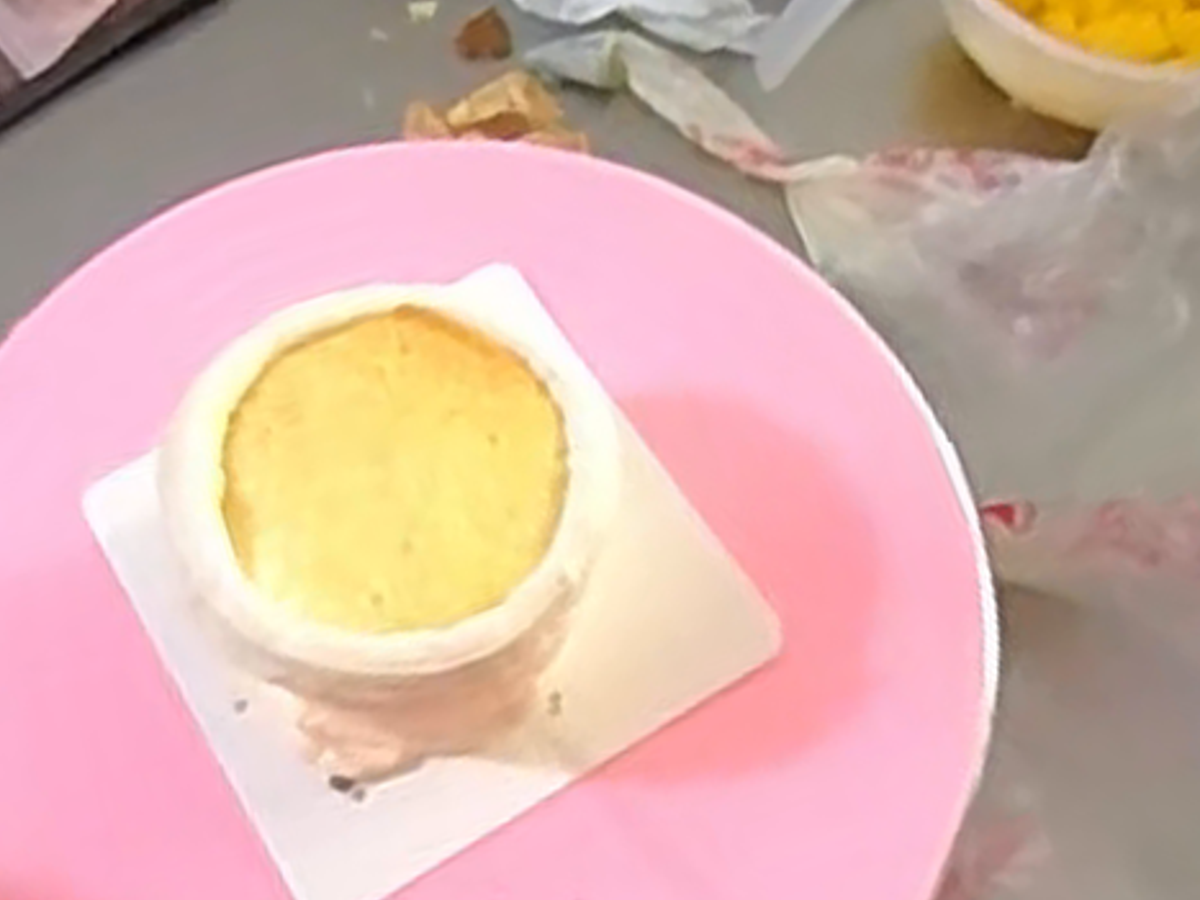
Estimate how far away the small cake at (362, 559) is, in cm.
50.2
